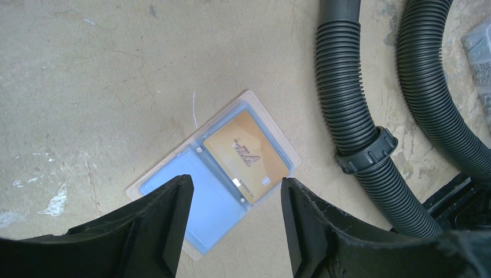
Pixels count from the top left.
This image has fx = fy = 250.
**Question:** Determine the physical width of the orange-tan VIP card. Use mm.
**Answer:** It's about 56 mm across.

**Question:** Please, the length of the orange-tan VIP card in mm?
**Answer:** Looks like 85 mm.

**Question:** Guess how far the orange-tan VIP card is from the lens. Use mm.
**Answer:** The orange-tan VIP card sits about 256 mm away.

